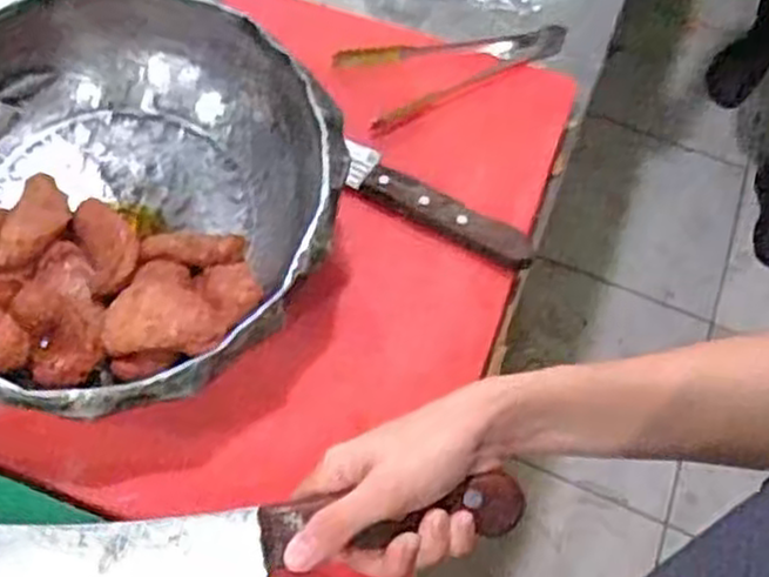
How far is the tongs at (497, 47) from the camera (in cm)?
70.8
